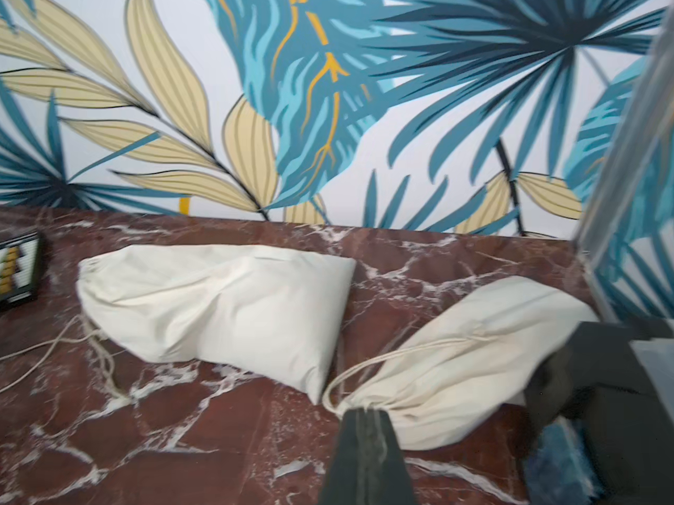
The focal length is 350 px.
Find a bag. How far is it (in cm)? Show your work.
Pixel: (241, 306)
Edge pixels: (79, 270), (339, 332)
Apparent size = √((339 - 79)² + (332 - 270)²) = 267 px
Real size ≈ 27.7 cm
Depth = focal length · real size / apparent size = 350 · 27.7 / 267 = 36.3 cm
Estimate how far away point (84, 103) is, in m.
0.534
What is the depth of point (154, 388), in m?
0.400
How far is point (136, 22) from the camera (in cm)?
46.2
